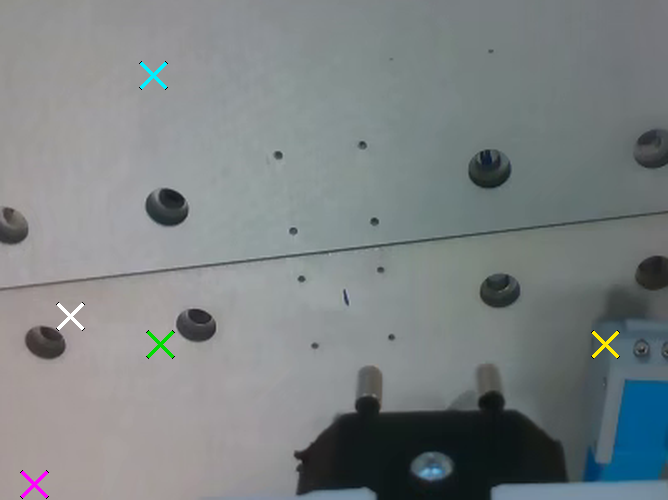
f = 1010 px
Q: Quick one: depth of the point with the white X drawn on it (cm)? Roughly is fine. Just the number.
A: 47
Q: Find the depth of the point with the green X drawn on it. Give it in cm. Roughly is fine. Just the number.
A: 48
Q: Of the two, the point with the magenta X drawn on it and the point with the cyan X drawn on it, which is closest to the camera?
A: point with the cyan X drawn on it
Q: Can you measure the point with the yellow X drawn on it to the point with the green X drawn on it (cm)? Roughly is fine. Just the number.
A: 20
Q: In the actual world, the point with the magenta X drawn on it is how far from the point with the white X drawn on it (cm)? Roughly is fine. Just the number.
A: 10
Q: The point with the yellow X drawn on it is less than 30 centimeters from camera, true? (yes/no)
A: no
